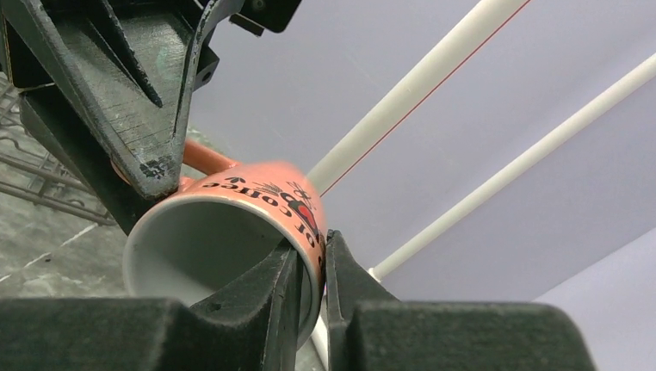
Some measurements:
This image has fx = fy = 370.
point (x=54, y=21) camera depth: 13 cm
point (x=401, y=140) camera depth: 66 cm
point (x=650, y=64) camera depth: 54 cm
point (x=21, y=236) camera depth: 37 cm
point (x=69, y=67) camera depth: 12 cm
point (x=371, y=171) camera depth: 69 cm
